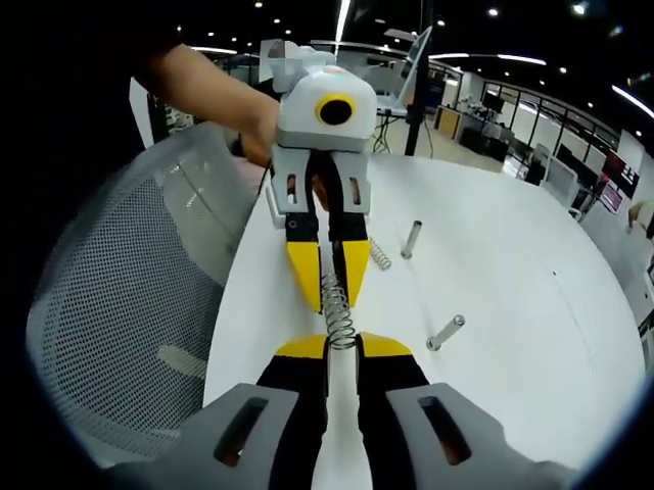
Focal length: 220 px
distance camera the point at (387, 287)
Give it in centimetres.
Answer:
25.4
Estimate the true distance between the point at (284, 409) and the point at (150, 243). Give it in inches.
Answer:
8.6
